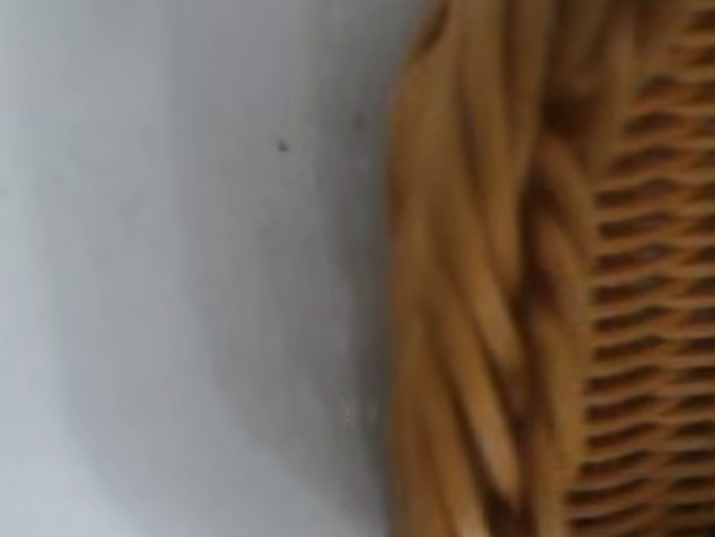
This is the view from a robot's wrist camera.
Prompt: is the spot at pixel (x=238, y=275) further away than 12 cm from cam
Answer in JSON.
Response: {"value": true}

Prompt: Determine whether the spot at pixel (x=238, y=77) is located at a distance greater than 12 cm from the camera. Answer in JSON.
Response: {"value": true}

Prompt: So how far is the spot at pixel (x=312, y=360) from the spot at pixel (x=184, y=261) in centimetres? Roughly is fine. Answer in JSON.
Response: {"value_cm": 3}

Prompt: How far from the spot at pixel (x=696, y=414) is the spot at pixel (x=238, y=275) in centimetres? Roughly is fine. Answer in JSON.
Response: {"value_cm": 9}

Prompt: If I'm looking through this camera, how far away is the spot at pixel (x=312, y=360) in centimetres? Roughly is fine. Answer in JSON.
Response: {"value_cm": 21}

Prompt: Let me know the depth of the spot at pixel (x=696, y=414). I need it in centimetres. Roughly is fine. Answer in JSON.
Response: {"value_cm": 24}

